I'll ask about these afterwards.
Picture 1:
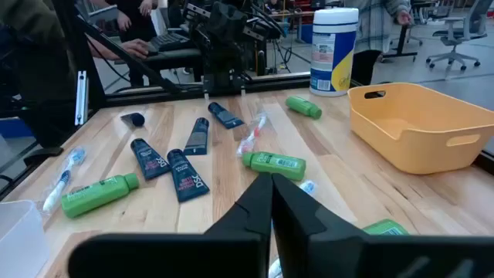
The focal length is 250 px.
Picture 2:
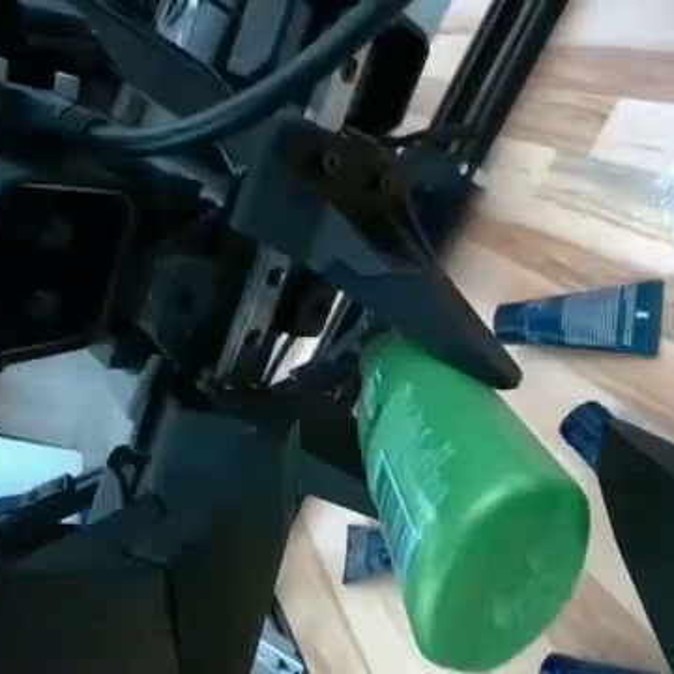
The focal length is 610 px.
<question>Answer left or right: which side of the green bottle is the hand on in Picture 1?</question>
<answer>Right.</answer>
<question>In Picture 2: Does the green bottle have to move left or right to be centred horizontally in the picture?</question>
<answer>Left.</answer>
